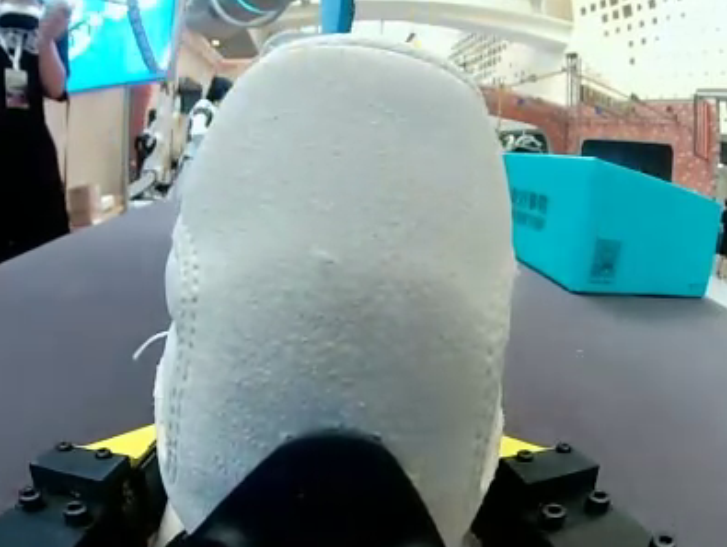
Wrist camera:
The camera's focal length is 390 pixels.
Distance from camera: which is greater, pixel (564, 242) or pixel (595, 129)? pixel (595, 129)
From the camera, how far is pixel (142, 518)? 6.5 centimeters
How far into the scene is pixel (556, 13), counting from the camera? 514.1 centimeters
Is pixel (6, 395) in excess of 6 centimeters from the lens? (yes/no) yes
